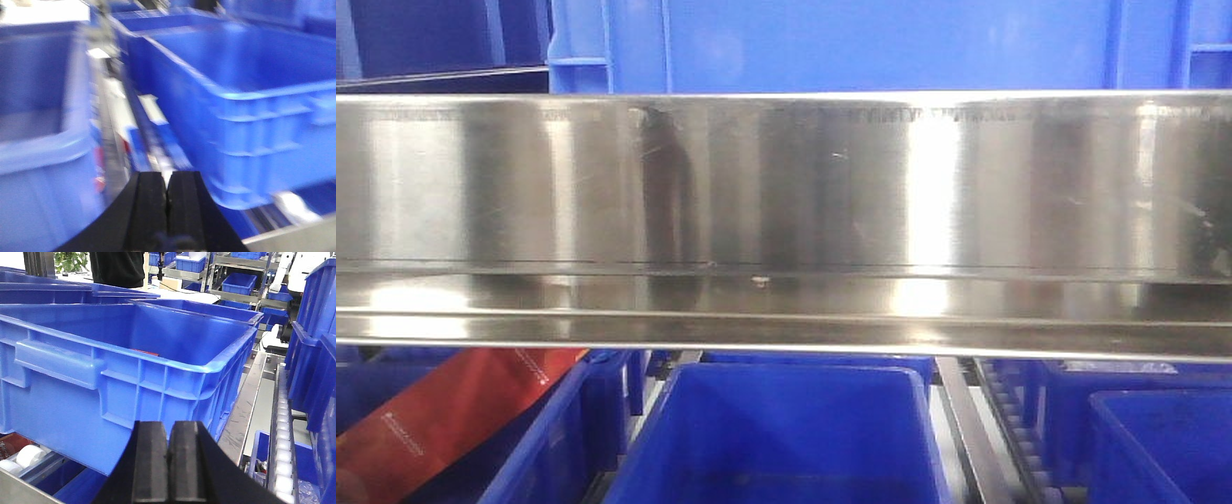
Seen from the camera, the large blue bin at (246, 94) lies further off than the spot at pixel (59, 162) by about 9.2 cm.
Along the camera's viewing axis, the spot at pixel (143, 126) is 56.5 cm out.
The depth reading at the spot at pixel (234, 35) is 68.1 cm.
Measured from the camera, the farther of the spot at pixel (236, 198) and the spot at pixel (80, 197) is the spot at pixel (236, 198).
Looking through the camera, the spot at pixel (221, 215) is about 8.4 cm away.
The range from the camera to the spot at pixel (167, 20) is 101.5 cm.
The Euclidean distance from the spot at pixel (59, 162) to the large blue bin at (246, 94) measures 19.8 cm.
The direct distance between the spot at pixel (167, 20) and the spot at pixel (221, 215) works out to 101.1 cm.
